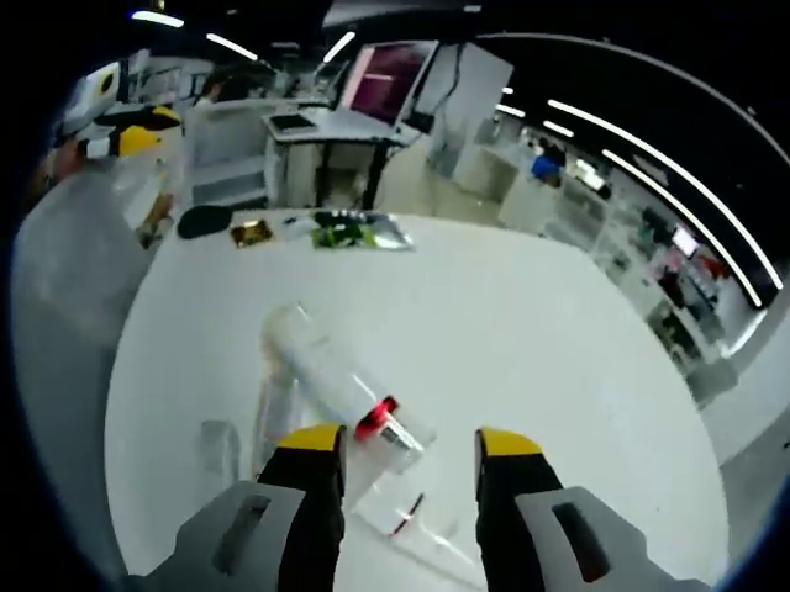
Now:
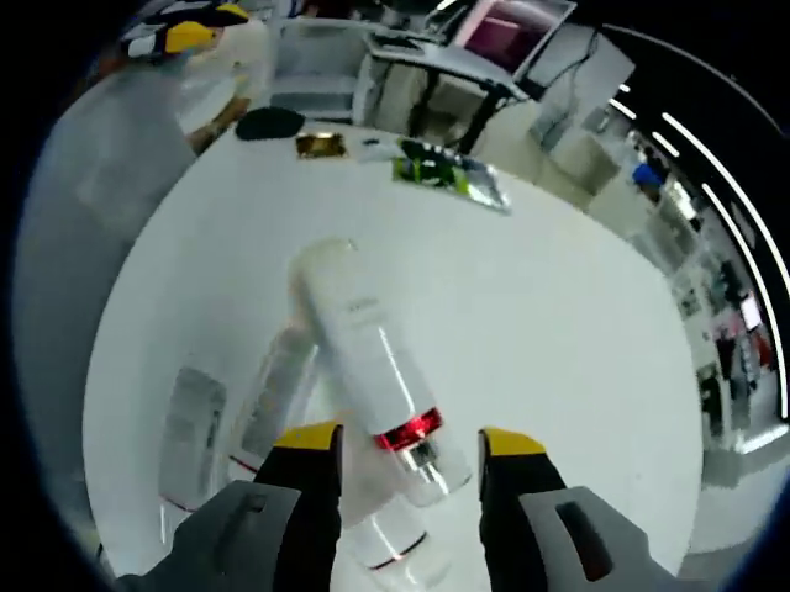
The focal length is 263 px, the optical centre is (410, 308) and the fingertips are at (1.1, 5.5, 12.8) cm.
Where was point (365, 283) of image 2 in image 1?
[318, 327]
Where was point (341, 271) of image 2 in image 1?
[299, 324]
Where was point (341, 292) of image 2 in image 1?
[303, 338]
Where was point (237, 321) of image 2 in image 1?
[228, 381]
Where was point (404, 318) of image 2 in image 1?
[353, 350]
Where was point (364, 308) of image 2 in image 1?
[321, 345]
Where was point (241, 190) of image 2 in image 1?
[199, 283]
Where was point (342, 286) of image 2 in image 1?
[303, 335]
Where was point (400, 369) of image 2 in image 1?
[358, 376]
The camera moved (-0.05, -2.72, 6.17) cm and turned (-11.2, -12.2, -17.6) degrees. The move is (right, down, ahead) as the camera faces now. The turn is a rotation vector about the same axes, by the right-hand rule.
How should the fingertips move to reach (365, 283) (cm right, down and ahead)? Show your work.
Match in image 1: (318, 327)
Lens distortion: small
Corrected for the turn = (318, 327) rotated by (11.2, 12.2, 17.6) degrees = (382, 257)
Shift in y = 257 - 283 = -26 px
Pixels from centre = 257 - 308 = -51 px
Depth = (focal length * move down - pixels from centre * move ahead) / shift = (263 * (-2.72) - (-51) * 6.17) / (-26) = (-715.36 - (-314.67)) / (-26) = -400.69 / (-26) = 15.4 cm
Right of the camera = (x - centre x) * depth / focal length = (365 - 410) * 15.4 / 263 = -2.6 cm
Down from the camera = (y - centre y) * depth / focal length = (283 - 308) * 15.4 / 263 = -1.5 cm
From the fingertips = (right, down, depth) - fingertips = (-2.6, -1.5, 15.4) - (1.1, 5.5, 12.8) = (-3.7, -7.0, 2.6) cm
Would closing now pinch that exact spot? no
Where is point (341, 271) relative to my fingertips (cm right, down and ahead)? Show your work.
Match in image 1: (299, 324)
Lens distortion: too large to triangulate
Estimated depth ≈ 14.9 cm
Right of the camera ≈ -4.1 cm
Down from the camera ≈ -2.1 cm
From the fingertips = (right, down, depth) - fingertips = (-4.1, -2.1, 14.9) - (1.1, 5.5, 12.8) = (-5.2, -7.6, 2.1) cm
Would closing now pinch that exact spot? no
